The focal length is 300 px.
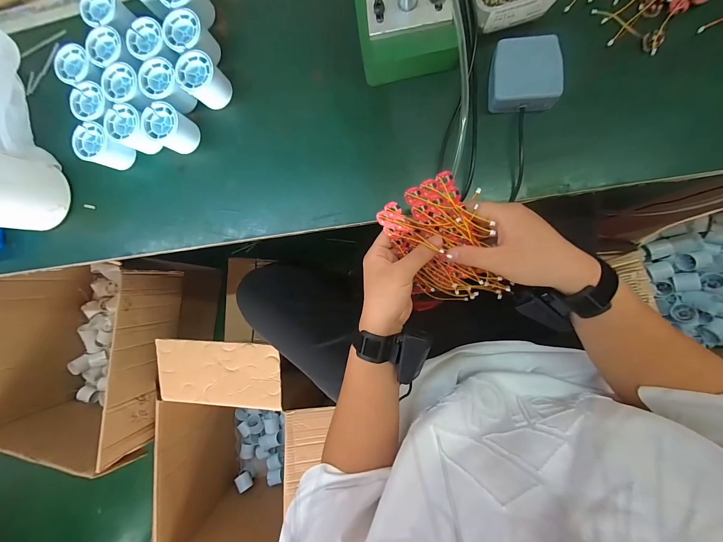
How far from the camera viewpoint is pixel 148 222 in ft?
1.592

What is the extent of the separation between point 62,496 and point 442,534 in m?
2.316

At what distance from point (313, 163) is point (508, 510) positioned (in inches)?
17.71

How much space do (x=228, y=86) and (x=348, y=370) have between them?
0.445m

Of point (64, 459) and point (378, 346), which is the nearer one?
point (378, 346)

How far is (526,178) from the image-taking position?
15.95 inches

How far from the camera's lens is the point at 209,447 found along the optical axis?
1.013 meters

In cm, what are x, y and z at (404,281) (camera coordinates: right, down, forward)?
(5.1, 1.2, 35.8)

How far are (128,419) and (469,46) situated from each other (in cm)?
117.5

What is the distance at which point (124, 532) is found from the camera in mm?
1733

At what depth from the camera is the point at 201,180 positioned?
459 millimetres

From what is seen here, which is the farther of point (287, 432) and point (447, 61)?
point (287, 432)

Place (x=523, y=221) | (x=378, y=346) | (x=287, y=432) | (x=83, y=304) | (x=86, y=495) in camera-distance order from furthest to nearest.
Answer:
(x=86, y=495) > (x=83, y=304) > (x=287, y=432) > (x=378, y=346) > (x=523, y=221)

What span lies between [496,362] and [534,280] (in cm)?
16.5

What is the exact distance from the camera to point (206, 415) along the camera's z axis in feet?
3.260

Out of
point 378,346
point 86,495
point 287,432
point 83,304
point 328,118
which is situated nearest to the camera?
point 378,346

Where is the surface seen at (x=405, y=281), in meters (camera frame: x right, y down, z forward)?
(0.052, 0.013, 0.358)

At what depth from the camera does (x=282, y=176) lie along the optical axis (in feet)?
1.492

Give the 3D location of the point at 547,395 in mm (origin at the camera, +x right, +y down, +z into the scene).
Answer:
(253, 169, 413)

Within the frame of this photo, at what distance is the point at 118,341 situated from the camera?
0.825 m

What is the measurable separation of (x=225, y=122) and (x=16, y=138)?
31.8 cm

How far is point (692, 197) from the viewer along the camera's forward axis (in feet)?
1.512

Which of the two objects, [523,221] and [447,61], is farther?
[447,61]
